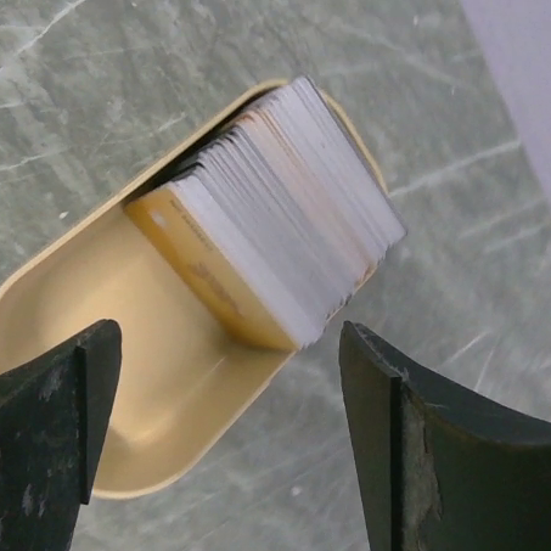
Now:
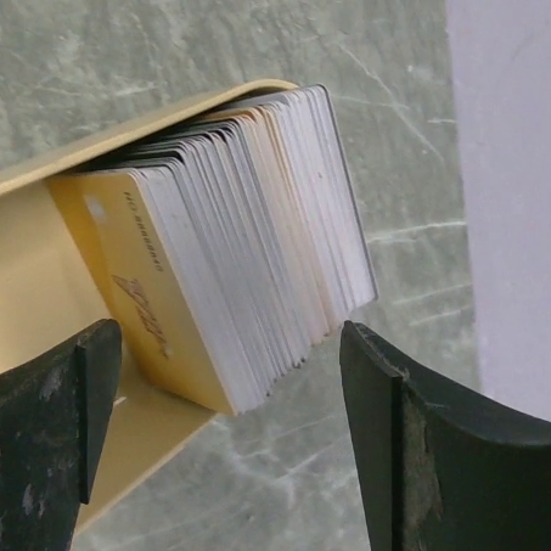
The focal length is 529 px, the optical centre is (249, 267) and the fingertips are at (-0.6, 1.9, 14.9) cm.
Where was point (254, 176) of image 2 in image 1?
[264, 162]
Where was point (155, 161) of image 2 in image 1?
[186, 172]
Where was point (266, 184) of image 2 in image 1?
[276, 164]
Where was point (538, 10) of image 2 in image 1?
out of view
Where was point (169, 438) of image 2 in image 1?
[254, 385]
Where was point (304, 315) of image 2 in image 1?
[341, 259]
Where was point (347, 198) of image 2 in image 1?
[353, 157]
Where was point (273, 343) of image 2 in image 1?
[319, 288]
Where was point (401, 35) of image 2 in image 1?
out of view
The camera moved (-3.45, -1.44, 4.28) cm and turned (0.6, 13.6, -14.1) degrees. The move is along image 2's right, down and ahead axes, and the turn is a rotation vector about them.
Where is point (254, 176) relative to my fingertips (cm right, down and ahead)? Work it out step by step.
Same point in image 1: (264, 162)
Lens distortion: small
Without the rotation = (264, 162) rotated by (-0.6, -13.6, 14.1) degrees = (163, 157)
Shift in x = 163 - 254 = -91 px
Pixels from centre = 163 - 249 = -86 px
Depth = (focal length * move right - pixels from centre * move ahead) / shift = (529 * (-3.45) - (-86) * 4.28) / (-91) = (-1825.05 - (-368.08)) / (-91) = -1456.97 / (-91) = 16.0 cm
Right of the camera = (x - centre x) * depth / focal length = (254 - 249) * 16.0 / 529 = 0.2 cm
Down from the camera = (y - centre y) * depth / focal length = (176 - 267) * 16.0 / 529 = -2.8 cm
From the fingertips = (right, down, depth) - fingertips = (0.2, -2.8, 16.0) - (-0.6, 1.9, 14.9) = (0.8, -4.7, 1.1) cm
Would closing now pinch that exact spot? no
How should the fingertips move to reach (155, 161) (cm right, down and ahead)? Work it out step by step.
Same point in image 1: (186, 172)
Lens distortion: small
Without the rotation = (186, 172) rotated by (-0.6, -13.6, 14.1) degrees = (80, 144)
Shift in x = 80 - 155 = -75 px
Pixels from centre = 80 - 249 = -169 px
Depth = (focal length * move right - pixels from centre * move ahead) / shift = (529 * (-3.45) - (-169) * 4.28) / (-75) = (-1825.05 - (-723.32)) / (-75) = -1101.73 / (-75) = 14.7 cm
Right of the camera = (x - centre x) * depth / focal length = (155 - 249) * 14.7 / 529 = -2.6 cm
Down from the camera = (y - centre y) * depth / focal length = (161 - 267) * 14.7 / 529 = -2.9 cm
From the fingertips = (right, down, depth) - fingertips = (-2.6, -2.9, 14.7) - (-0.6, 1.9, 14.9) = (-2.0, -4.8, -0.2) cm
Would closing now pinch that exact spot? no
